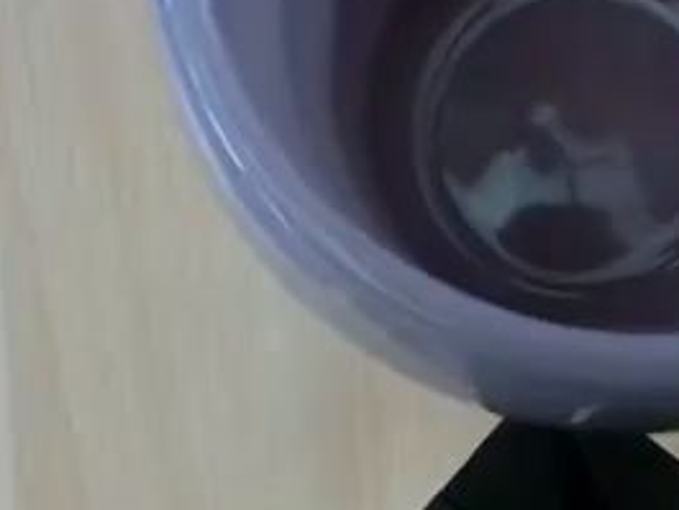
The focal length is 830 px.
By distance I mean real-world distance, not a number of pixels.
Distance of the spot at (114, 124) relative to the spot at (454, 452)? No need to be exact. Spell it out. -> nineteen centimetres
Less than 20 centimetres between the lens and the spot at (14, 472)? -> no
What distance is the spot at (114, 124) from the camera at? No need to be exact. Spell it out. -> thirty-five centimetres
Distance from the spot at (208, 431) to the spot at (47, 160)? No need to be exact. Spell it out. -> thirteen centimetres
